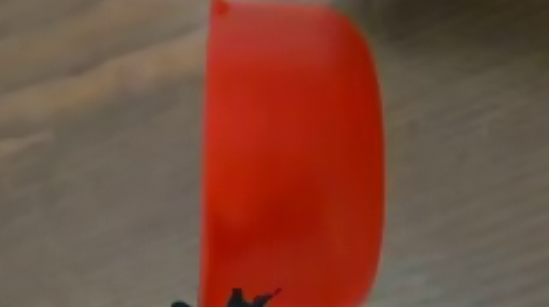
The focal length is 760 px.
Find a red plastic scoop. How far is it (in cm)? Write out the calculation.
Position in the image: (289, 76)
Opposite edges: (205, 169), (384, 175)
Apparent span = √((384 - 205)² + (175 - 169)²) = 179 px
Physical span ≈ 2.8 cm
Distance = focal length · physical span / apparent span = 760 · 2.8 / 179 = 11.9 cm
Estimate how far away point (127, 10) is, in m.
0.31
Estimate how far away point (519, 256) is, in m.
0.24
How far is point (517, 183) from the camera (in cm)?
24.7
